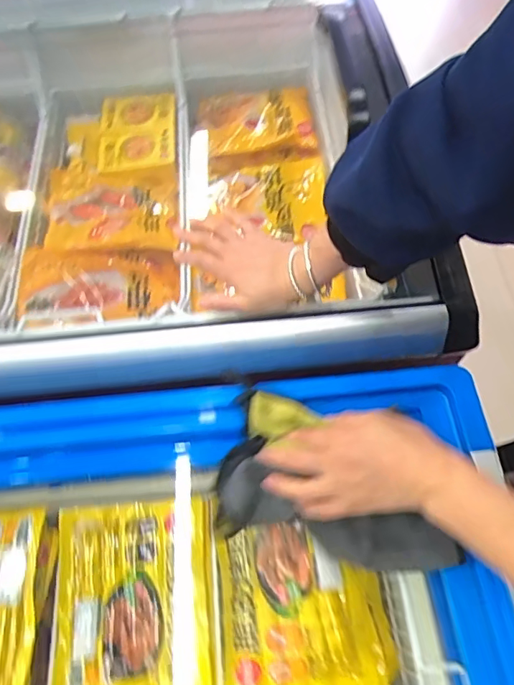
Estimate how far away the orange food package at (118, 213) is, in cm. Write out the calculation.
Opposite edges: (47, 207), (178, 207)
Actual size ≈ 22.6 cm
Size in the image = 178 - 47 = 131 px
Focal length ≈ 480 px
Depth = focal length * actual size / size in the image = 480 * 22.6 / 131 = 82.8 cm
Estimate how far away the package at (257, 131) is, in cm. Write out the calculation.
Opposite edges: (197, 128), (309, 102)
Actual size ≈ 22.5 cm
Size in the image = sqrt((309 - 197)^2 + (128 - 102)^2) = 115 px
Depth = focal length * actual size / size in the image = 480 * 22.5 / 115 = 93.9 cm
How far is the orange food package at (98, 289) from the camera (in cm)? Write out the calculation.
Opposite edges: (19, 288), (179, 288)
Actual size ≈ 25.8 cm
Size in the image = 179 - 19 = 160 px
Depth = focal length * actual size / size in the image = 480 * 25.8 / 160 = 77.4 cm
